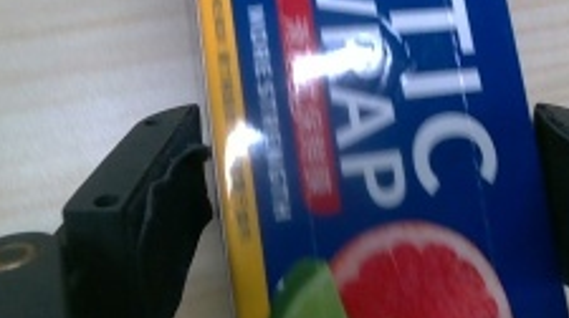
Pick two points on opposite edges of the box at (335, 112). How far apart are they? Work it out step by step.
Real size ~ 5.1 cm
Endpoints: (214, 129), (522, 88)
Size in pixels = sqrt((522 - 214)**2 + (129 - 88)**2) = 311 px
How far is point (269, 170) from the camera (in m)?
0.08
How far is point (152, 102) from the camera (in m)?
0.13
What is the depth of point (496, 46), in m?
0.09
